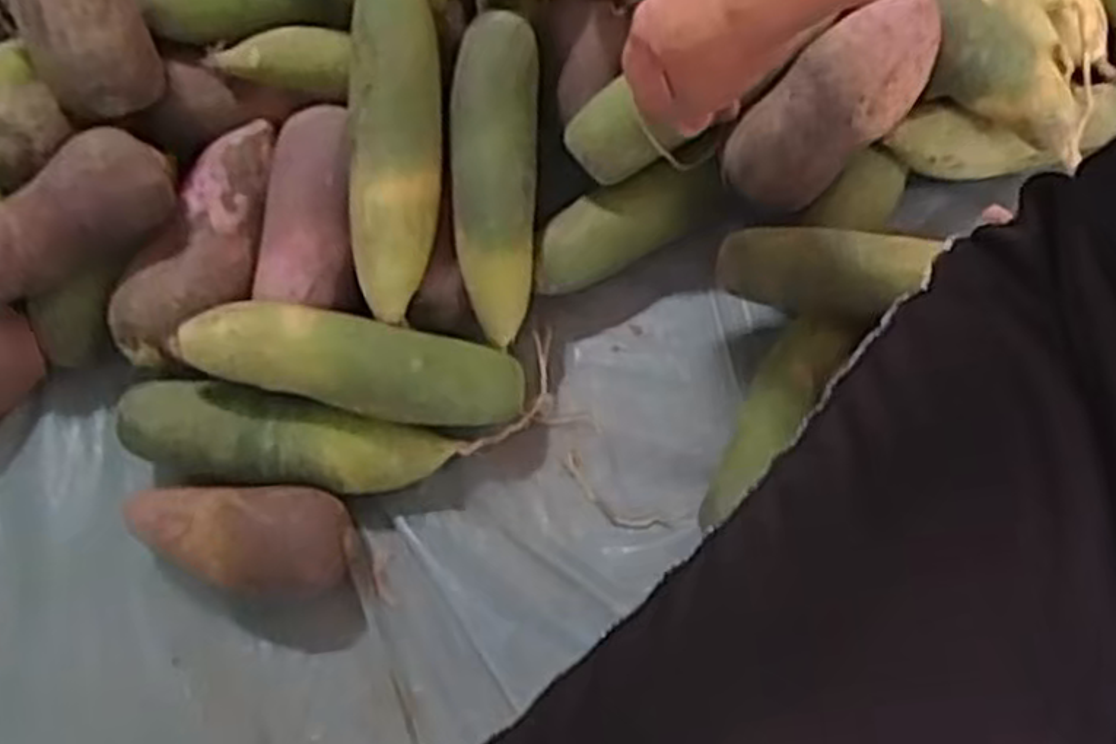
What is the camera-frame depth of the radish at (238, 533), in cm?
61.9
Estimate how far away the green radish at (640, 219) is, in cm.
68.3
